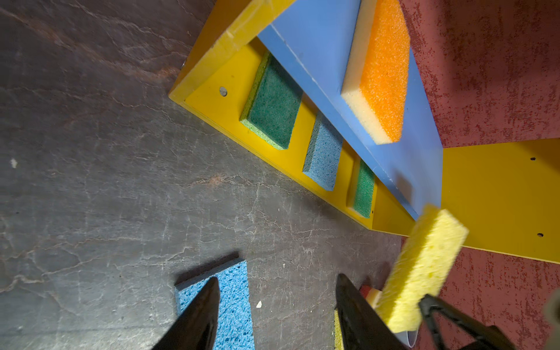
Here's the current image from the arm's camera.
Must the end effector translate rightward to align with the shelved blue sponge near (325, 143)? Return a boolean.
True
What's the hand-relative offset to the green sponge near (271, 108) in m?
0.005 m to the left, 0.045 m up, 0.194 m forward.
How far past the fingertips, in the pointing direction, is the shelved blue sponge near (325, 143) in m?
0.260 m.
